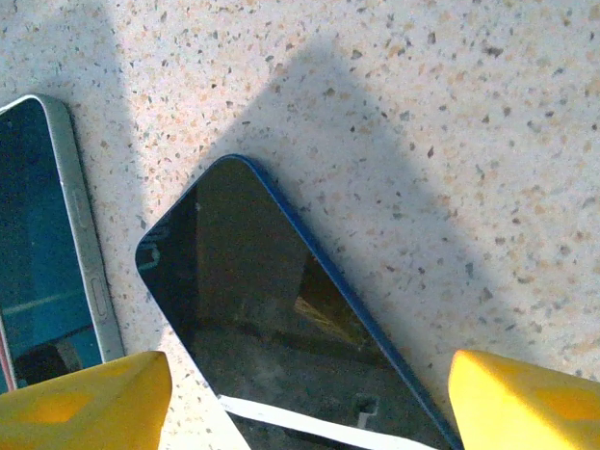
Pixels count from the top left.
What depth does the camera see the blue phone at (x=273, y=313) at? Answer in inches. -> about 5.3 inches
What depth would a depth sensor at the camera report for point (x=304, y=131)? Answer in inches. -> about 5.3 inches
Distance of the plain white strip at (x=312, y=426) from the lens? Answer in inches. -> about 5.2 inches
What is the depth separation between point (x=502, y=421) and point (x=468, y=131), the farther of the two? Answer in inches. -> about 1.7 inches
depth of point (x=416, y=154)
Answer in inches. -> about 4.7 inches
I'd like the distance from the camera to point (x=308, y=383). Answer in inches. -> about 5.2 inches
